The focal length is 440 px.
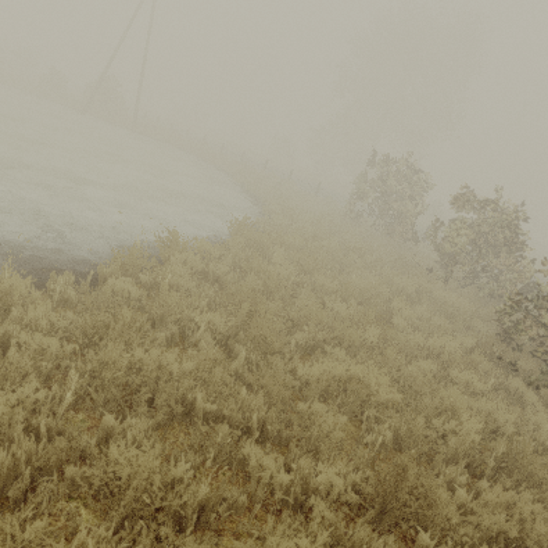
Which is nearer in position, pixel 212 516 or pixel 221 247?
pixel 212 516

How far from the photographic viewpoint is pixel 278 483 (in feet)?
11.9

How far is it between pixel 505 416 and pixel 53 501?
5.26m

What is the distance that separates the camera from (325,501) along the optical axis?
354 centimetres

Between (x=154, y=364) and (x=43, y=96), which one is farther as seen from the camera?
(x=43, y=96)

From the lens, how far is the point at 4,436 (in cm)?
345

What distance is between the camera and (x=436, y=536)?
4008mm

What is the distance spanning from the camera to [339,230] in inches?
676

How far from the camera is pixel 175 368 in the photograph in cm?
429

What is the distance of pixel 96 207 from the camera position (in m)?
11.3

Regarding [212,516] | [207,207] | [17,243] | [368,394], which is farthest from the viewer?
[207,207]

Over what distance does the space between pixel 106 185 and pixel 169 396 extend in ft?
37.9

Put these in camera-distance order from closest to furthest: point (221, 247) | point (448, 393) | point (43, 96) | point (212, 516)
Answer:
point (212, 516)
point (448, 393)
point (221, 247)
point (43, 96)

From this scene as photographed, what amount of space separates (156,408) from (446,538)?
291 cm

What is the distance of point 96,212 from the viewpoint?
10802mm

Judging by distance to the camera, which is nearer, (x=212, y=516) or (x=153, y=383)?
(x=212, y=516)

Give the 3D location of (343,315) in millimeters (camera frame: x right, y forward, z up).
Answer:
(1185, 7526, -700)

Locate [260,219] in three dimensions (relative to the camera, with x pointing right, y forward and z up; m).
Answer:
(-0.46, 15.11, 1.86)

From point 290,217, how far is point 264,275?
320 inches

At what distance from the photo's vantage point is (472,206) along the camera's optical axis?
12.9 meters

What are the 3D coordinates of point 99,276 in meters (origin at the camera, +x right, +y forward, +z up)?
(-2.53, 6.48, -0.03)
